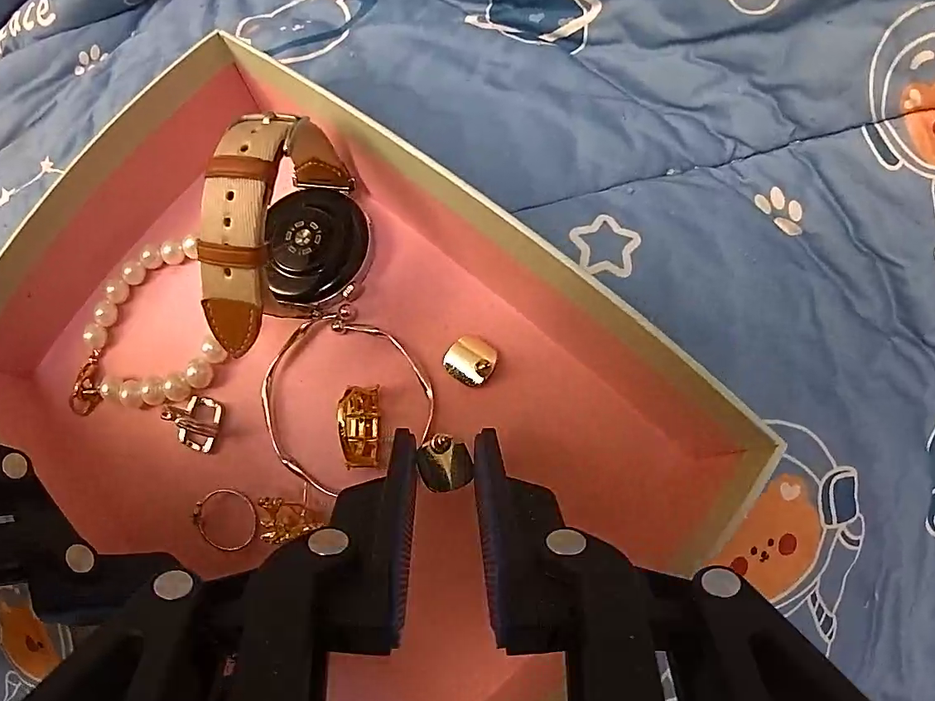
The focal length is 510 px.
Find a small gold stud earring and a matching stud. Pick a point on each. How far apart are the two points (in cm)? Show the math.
Small gold stud earring: at (444, 466), depth ≈ 11.8 cm
Matching stud: at (473, 362), depth ≈ 14.4 cm
Gap in the image plane ≈ 2.4 cm
Depth gap = 14.4 - 11.8 = 2.6 cm
Distance = √(gap in the image plane² + depth gap²) = √(2.4² + 2.6²) = 3.5 cm
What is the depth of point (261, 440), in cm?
14.4
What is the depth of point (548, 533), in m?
0.083
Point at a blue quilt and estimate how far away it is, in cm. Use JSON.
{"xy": [734, 51], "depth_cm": 14.0}
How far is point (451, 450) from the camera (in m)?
0.120
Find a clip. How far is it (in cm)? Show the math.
Pixel: (359, 426)
Opposite edges: (357, 386), (362, 467)
Span in the image = √((362 - 357)² + (467 - 386)²) = 81 px
True span ≈ 2.3 cm
Distance from the camera = focal length × true span / span in the image = 510 × 2.3 / 81 = 14.5 cm
